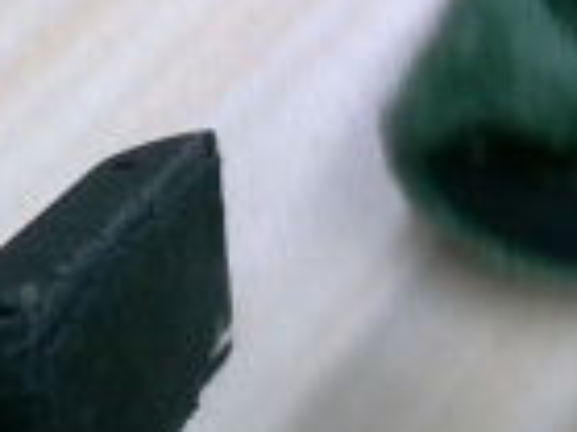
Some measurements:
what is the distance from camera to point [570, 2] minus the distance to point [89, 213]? 1.6 inches
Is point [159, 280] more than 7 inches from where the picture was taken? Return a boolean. False
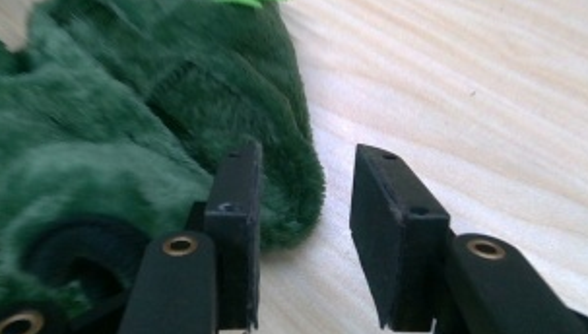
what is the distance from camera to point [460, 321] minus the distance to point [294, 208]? -3.2 inches
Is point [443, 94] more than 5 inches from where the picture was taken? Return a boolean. True
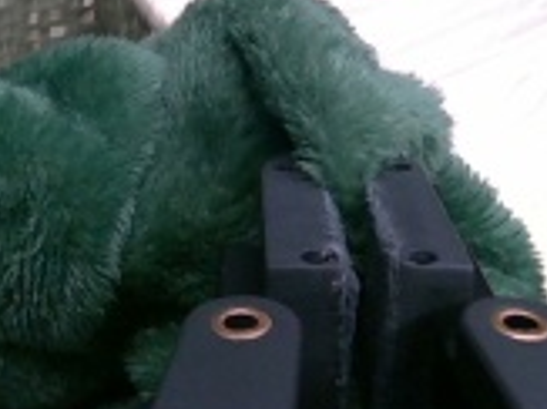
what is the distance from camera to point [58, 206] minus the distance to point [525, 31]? -18.7 inches
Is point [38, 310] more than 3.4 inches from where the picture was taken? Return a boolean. True
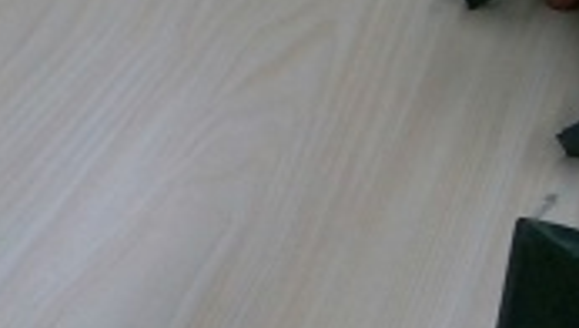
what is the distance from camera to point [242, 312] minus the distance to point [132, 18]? -3.0 inches
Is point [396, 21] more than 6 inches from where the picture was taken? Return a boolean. True
